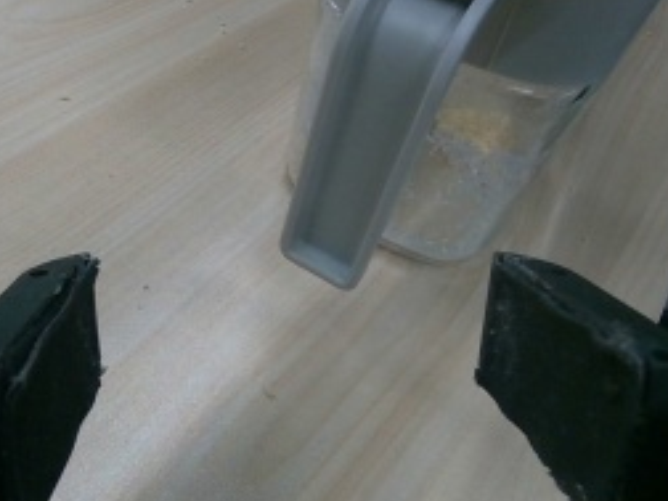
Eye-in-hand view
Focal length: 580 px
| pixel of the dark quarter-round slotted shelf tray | No dark quarter-round slotted shelf tray in this image |
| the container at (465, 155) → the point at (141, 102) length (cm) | 12.2 |
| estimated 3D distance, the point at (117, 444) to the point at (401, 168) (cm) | 9.0 |
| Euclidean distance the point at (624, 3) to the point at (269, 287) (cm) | 10.6 |
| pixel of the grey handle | (375, 115) |
